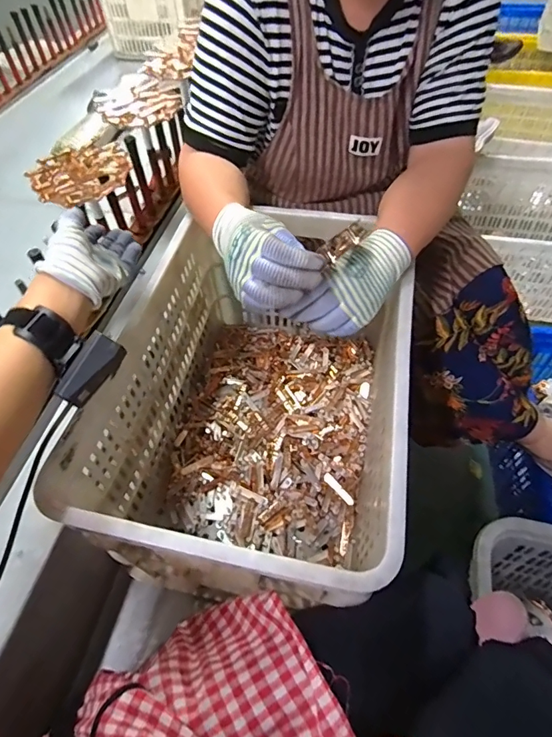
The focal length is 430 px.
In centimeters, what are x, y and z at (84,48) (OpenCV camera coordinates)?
(-64.5, -108.0, 144.5)

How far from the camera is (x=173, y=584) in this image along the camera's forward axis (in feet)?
1.999

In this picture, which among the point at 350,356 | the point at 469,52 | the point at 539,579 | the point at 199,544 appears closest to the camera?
the point at 199,544

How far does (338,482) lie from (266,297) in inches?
13.33

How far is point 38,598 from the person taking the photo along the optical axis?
469 millimetres

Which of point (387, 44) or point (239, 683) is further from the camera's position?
point (387, 44)

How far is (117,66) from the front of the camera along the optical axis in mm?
1379

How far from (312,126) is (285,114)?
46mm

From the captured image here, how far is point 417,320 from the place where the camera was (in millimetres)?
748

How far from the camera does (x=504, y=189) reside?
1.868 metres

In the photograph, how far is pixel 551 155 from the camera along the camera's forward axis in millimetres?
1735

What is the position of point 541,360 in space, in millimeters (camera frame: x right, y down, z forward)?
(747, -23, 1230)

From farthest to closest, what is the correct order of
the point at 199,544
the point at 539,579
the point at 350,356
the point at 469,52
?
1. the point at 539,579
2. the point at 350,356
3. the point at 469,52
4. the point at 199,544

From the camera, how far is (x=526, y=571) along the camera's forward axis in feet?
3.243

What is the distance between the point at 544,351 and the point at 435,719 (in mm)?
1063

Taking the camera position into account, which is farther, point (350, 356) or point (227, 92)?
point (350, 356)

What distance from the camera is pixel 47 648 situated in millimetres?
501

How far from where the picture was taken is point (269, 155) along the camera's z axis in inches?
27.75

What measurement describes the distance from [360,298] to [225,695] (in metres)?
0.435

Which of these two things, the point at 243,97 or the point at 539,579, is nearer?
the point at 243,97

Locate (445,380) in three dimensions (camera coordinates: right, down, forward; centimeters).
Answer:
(30.4, 2.2, 77.9)

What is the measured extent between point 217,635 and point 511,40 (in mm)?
2676

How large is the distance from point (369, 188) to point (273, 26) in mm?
277
